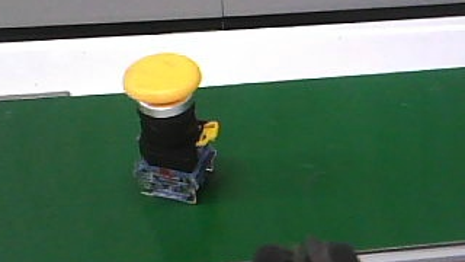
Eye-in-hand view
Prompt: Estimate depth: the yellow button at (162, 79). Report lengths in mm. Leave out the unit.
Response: 342

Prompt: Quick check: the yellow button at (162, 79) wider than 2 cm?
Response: Yep

